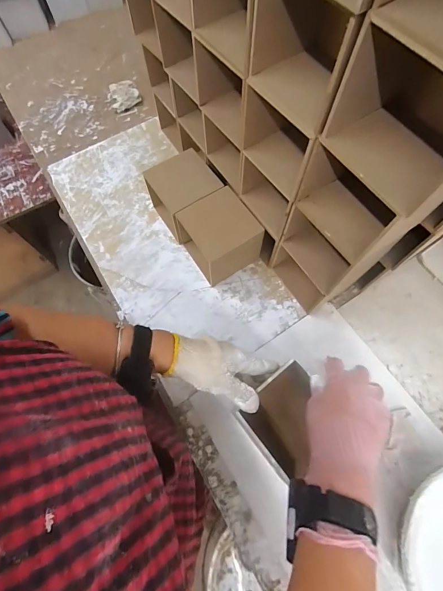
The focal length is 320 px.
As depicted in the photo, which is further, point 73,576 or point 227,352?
point 227,352

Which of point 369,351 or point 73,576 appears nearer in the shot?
point 73,576

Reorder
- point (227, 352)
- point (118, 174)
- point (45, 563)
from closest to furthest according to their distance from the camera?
point (45, 563), point (227, 352), point (118, 174)

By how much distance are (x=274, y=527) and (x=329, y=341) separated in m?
0.279

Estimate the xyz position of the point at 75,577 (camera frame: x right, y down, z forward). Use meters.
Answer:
(-0.074, 0.138, 0.179)

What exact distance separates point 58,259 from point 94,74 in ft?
3.003

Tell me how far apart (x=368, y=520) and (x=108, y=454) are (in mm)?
228

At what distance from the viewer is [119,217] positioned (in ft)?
2.157

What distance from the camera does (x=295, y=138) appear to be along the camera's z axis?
0.443m

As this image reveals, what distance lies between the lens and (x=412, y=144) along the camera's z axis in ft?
0.957

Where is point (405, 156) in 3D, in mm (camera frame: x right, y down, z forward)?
(170, -131, 286)

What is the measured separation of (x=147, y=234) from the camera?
642 millimetres

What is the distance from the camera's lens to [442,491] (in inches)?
17.24

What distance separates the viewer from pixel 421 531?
0.427 m

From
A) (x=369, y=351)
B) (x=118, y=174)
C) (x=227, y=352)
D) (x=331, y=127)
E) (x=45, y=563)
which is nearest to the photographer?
(x=45, y=563)

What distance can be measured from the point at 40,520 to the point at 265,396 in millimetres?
367

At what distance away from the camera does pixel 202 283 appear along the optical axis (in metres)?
0.608

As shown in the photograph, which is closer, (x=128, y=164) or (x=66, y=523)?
(x=66, y=523)

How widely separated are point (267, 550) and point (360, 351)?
0.317 m

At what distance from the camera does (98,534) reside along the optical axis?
0.652 ft

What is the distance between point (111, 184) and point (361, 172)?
1.859 feet

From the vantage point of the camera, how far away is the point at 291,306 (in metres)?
0.594

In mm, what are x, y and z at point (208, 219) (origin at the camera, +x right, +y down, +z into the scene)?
(-22, -135, 535)
